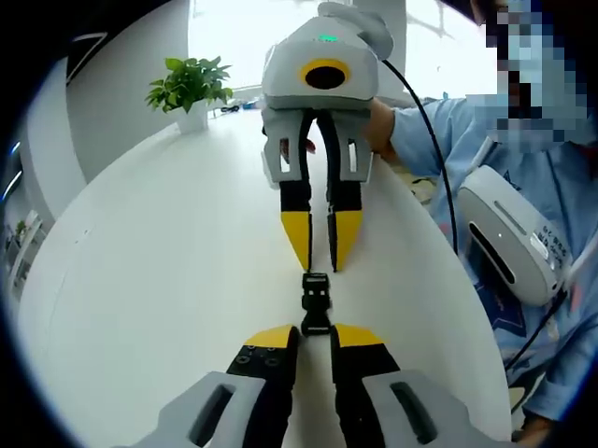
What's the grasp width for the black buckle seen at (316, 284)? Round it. ~2cm
